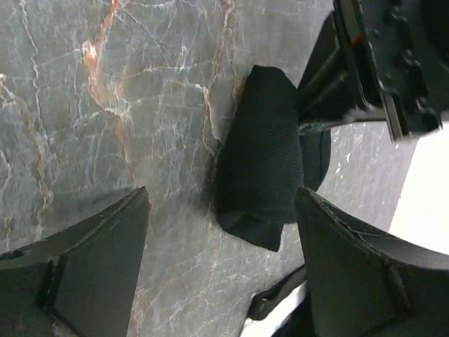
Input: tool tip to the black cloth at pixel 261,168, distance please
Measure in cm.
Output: 3 cm
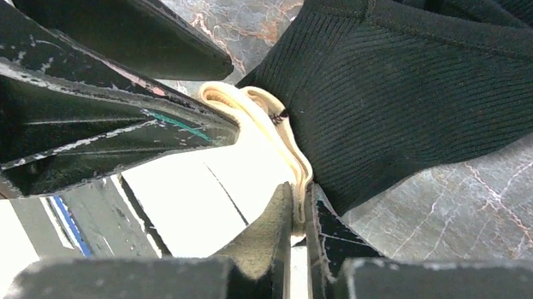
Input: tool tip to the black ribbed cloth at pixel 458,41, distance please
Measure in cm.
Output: 8 cm
